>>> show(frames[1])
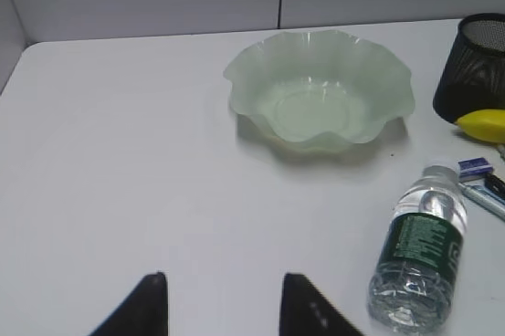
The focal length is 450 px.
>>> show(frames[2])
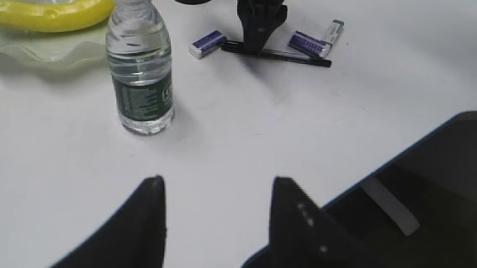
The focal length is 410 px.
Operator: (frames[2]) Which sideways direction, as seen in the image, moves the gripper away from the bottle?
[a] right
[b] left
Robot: [a]
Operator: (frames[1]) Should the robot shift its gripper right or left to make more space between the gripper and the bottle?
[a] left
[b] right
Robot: [a]
